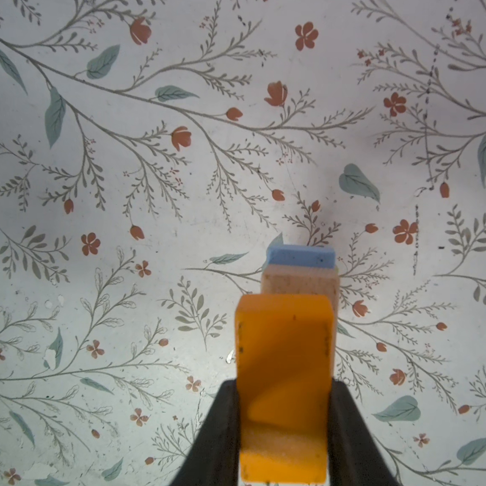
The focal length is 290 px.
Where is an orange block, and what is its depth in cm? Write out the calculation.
Pixel: (285, 324)
Endpoints: (237, 388), (330, 388)
Apparent size = 330 − 237 = 93 px
True size ≈ 2.8 cm
Distance from the camera = focal length × true size / apparent size = 290 × 2.8 / 93 = 8.7 cm
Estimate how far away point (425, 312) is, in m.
0.204
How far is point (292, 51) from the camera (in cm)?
19.4
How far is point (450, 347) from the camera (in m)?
0.205
